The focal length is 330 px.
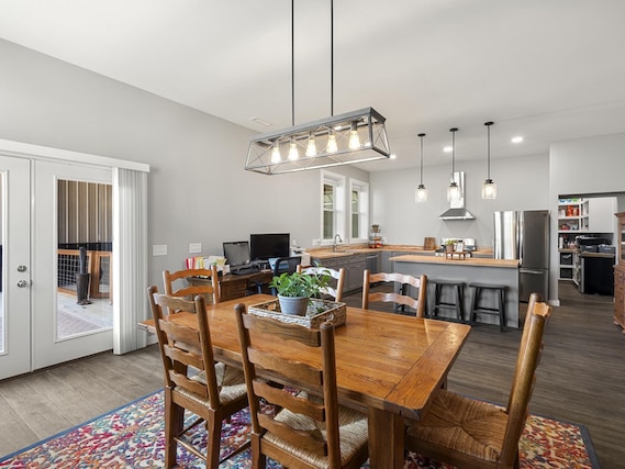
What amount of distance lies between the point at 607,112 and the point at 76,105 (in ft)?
20.9

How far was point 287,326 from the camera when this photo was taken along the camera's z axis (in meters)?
1.20

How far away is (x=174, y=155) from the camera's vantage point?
4123 millimetres

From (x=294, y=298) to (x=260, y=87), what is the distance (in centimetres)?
271

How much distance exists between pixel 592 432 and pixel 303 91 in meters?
3.93

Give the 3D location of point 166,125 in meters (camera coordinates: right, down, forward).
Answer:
(-1.77, -1.32, 4.04)

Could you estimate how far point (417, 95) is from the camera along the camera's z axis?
12.6 feet

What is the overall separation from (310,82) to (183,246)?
8.25 ft

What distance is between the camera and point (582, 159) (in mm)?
5350

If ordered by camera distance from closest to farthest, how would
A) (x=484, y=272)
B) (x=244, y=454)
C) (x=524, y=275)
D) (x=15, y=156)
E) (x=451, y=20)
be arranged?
(x=244, y=454) < (x=451, y=20) < (x=15, y=156) < (x=484, y=272) < (x=524, y=275)

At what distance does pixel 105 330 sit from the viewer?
3.67m

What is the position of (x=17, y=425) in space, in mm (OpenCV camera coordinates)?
(-2041, 1324, 2348)

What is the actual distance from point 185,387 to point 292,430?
0.76 metres

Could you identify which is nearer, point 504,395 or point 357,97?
point 504,395

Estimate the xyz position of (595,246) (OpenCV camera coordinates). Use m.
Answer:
(6.42, 0.27, 7.14)

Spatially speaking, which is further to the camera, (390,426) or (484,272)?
(484,272)

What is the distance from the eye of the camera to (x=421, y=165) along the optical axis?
7517mm

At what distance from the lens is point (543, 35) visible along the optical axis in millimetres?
2603

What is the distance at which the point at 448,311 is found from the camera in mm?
4862

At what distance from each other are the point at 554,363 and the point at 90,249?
16.3ft

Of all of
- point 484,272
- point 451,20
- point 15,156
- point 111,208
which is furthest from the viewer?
point 484,272

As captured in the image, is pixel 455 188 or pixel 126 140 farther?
pixel 455 188

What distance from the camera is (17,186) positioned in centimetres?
303
